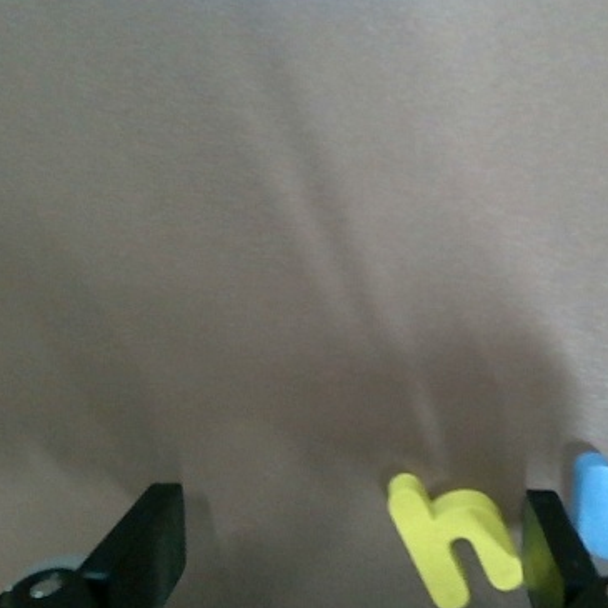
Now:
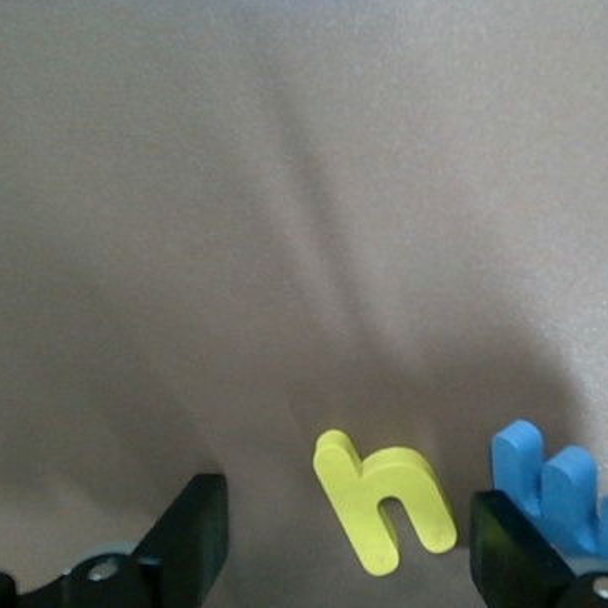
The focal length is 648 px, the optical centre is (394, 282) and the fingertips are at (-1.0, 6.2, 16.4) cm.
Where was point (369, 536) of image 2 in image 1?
[440, 574]
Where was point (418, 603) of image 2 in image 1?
out of view
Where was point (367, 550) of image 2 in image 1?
[438, 587]
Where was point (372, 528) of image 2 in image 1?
[443, 567]
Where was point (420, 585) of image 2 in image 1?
out of view
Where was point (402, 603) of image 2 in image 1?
out of view
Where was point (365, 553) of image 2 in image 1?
[436, 591]
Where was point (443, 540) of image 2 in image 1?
[510, 578]
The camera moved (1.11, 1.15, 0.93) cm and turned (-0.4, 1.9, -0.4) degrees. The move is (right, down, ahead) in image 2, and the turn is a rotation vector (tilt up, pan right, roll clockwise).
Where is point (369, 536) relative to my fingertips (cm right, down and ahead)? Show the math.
Same point in image 1: (440, 574)
Lens distortion: small
With the camera's turn undone = (440, 574) rotated by (0.4, -1.9, 0.4) degrees = (416, 568)
Shift in x = 416 - 369 = 47 px
Pixels from centre = 416 - 394 = 22 px
Depth = (focal length · move right - pixels from centre · move ahead) / shift = (648 · 1.11 - 22 · 0.93) / 47 = (719.28 - 20.46) / 47 = 698.82 / 47 = 14.9 cm
Right of the camera = (x - centre x) · depth / focal length = (369 - 394) · 14.9 / 648 = -0.6 cm
Down from the camera = (y - centre y) · depth / focal length = (536 - 282) · 14.9 / 648 = 5.8 cm
Offset = (right, down, depth) - fingertips = (-0.6, 5.8, 14.9) - (-1.0, 6.2, 16.4) = (0.4, -0.4, -1.5) cm
Between the fingers? yes
